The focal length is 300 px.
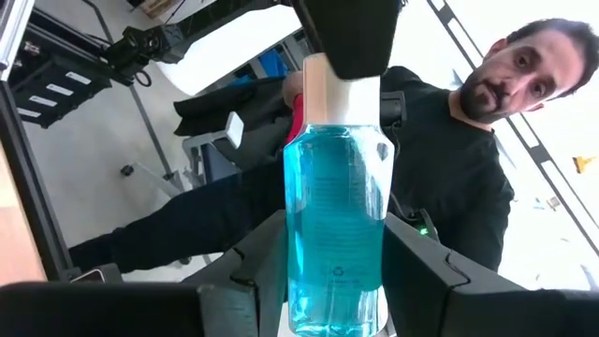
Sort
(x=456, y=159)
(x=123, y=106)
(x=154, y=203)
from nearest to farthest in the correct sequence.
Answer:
(x=456, y=159), (x=154, y=203), (x=123, y=106)

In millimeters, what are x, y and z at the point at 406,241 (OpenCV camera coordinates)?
(28, 19, 80)

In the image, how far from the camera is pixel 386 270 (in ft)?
0.295

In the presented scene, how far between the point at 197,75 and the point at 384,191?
3.400 meters

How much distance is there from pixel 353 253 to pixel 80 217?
1.732m

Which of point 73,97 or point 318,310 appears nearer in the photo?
point 318,310

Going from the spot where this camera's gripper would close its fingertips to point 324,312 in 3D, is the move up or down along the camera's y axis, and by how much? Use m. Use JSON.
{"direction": "down", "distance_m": 0.031}

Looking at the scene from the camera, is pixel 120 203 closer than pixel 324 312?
No

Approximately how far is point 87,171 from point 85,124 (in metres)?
0.349

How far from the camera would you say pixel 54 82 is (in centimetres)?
57.1

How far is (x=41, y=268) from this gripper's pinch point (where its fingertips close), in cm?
39.6

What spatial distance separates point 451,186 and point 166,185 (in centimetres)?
182.7

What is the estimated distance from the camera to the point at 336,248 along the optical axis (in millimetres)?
104

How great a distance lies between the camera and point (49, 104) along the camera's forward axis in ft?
1.992

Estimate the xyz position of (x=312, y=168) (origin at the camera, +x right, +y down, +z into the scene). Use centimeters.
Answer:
(0.3, -0.1, 10.2)

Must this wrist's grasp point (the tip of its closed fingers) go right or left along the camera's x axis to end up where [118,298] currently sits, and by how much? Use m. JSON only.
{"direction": "left", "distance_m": 0.032}

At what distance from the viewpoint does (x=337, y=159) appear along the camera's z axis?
100mm

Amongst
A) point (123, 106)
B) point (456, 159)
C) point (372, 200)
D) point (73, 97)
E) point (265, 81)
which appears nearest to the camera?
point (372, 200)

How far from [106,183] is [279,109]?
3.474 feet

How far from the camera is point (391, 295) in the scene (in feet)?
0.285

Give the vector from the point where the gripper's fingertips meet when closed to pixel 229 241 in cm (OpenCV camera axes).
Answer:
(-16.0, 12.4, 51.3)

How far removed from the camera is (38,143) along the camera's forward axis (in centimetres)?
143.8

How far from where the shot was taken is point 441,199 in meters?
0.542

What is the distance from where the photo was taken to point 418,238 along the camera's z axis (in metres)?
0.082

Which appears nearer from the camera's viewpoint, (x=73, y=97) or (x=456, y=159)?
(x=456, y=159)

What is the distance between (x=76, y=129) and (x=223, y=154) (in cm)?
81.9

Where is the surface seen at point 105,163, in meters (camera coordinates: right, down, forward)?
(-1.152, -0.048, 1.756)
